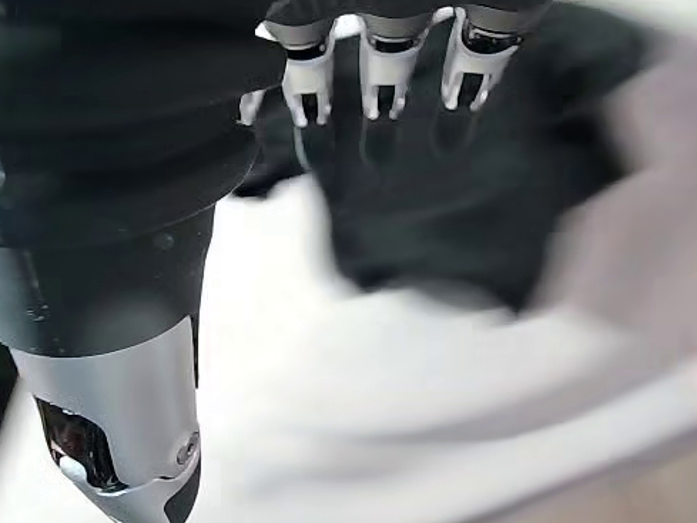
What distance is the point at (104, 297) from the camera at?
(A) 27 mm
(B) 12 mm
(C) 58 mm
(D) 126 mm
(C)
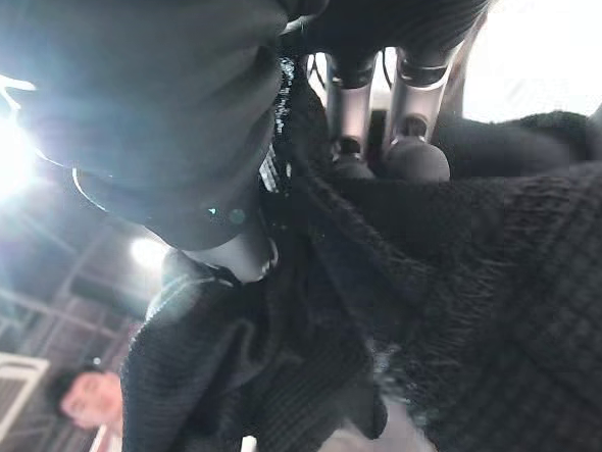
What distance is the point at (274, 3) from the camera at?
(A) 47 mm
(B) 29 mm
(A)
